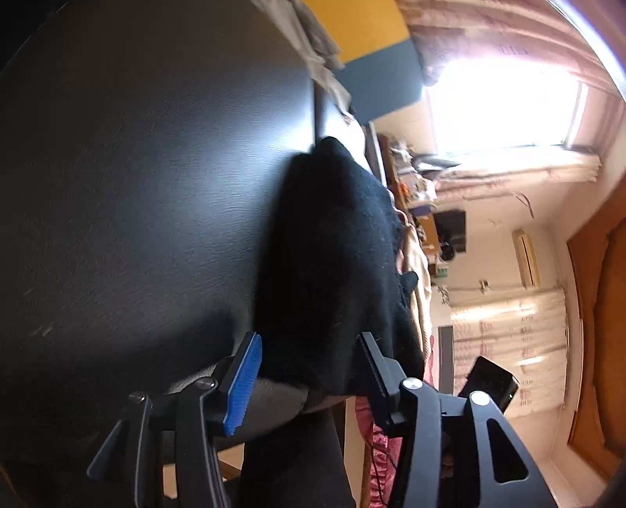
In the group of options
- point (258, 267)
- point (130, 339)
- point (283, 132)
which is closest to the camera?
point (130, 339)

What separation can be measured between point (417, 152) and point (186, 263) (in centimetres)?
189.5

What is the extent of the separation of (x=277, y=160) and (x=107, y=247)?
161 mm

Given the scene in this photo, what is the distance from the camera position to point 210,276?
117mm

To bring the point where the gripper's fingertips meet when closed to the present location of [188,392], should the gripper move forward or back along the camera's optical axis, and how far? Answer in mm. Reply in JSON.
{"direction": "back", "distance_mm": 59}

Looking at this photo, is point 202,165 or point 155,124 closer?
point 155,124

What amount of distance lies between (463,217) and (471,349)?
165.9cm

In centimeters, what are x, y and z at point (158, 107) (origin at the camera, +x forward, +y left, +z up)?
(8.7, 8.1, 8.9)

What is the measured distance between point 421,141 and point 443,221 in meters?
1.284

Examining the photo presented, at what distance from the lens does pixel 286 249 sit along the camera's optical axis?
0.539 ft

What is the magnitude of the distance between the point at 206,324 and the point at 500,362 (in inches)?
132.51

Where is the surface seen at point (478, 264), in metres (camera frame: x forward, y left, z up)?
(2.629, -2.285, 0.093)

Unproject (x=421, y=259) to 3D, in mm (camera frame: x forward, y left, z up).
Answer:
(629, -324, 33)

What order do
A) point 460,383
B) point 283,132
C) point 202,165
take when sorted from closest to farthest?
point 202,165 → point 283,132 → point 460,383

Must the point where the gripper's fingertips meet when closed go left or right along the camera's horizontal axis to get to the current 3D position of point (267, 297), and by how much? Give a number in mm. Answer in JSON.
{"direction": "left", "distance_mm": 26}

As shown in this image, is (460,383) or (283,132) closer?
(283,132)

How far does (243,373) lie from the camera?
0.093 meters

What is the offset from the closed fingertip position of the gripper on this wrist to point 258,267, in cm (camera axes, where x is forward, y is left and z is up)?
(2.1, 3.1, 3.7)

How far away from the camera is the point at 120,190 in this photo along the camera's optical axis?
74 mm

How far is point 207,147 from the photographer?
0.403ft

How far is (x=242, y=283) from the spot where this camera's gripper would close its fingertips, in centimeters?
4.7

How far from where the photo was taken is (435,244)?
2242 mm

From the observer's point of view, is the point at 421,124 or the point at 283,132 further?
the point at 421,124

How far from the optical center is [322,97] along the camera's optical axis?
365 mm

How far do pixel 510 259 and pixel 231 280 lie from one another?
3.568 m

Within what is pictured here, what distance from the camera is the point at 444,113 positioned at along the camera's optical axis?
3.663 feet

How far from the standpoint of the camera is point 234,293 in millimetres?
130
